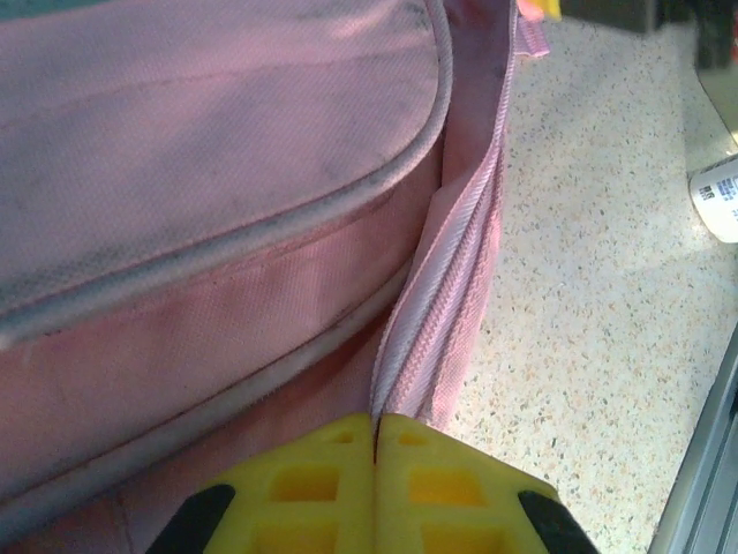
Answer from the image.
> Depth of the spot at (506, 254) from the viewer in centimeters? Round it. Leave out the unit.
24
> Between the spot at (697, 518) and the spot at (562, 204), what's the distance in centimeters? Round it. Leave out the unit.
22
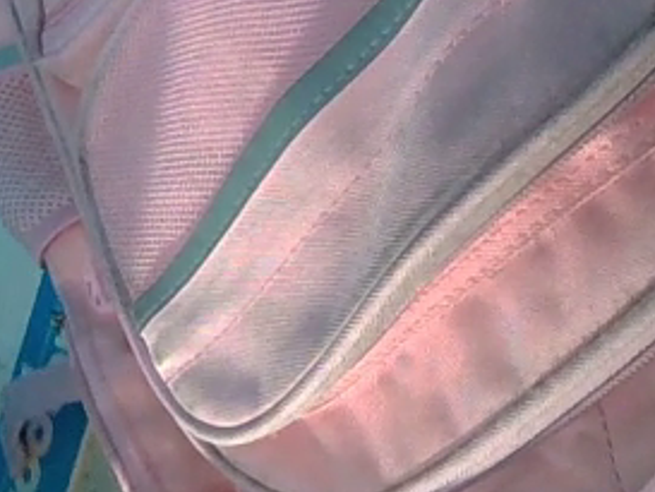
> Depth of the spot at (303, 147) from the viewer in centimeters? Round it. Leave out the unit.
22
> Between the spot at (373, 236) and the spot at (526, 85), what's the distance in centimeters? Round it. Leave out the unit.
5
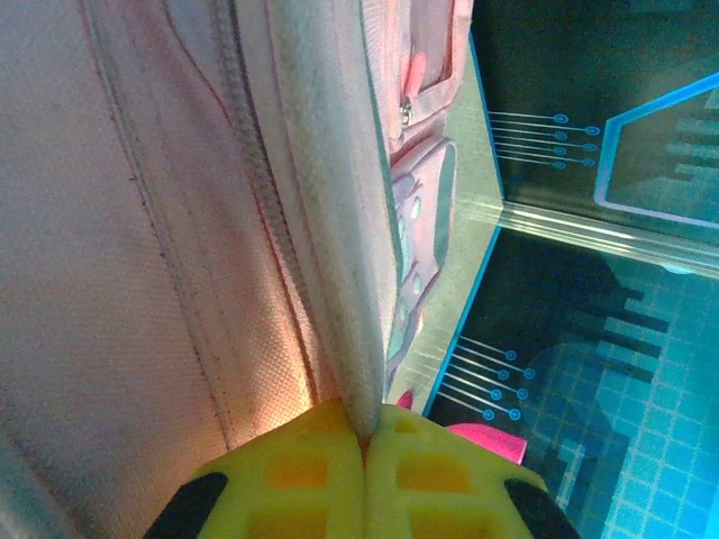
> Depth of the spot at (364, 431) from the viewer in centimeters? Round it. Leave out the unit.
8
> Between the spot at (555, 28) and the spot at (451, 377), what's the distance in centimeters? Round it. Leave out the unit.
57
